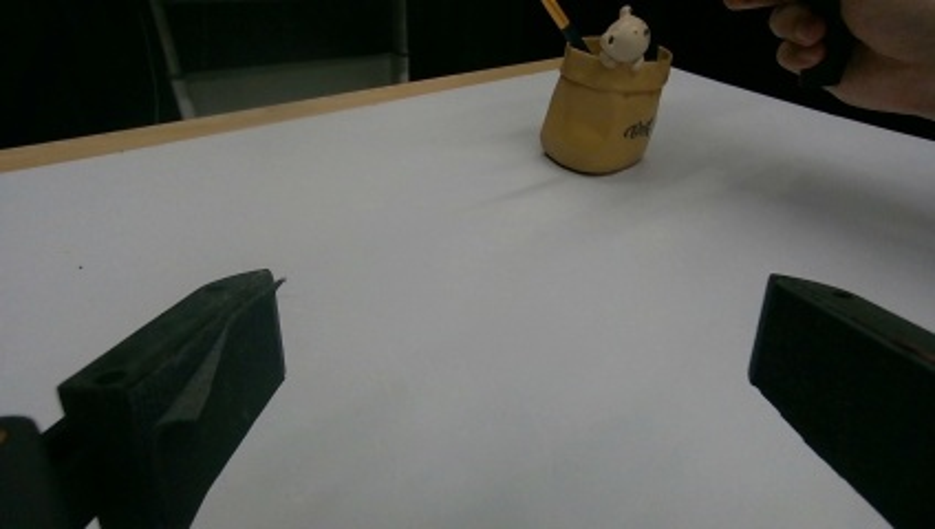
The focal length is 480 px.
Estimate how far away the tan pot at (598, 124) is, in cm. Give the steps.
Real size ≈ 7.2 cm
Edges: (553, 89), (653, 119)
Size in pixels = √((653 - 553)² + (119 - 89)²) = 104 px
Depth = focal length · real size / size in pixels = 480 · 7.2 / 104 = 33.2 cm
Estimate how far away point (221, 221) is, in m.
0.274
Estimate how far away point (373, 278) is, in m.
0.240
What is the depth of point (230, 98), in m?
1.538
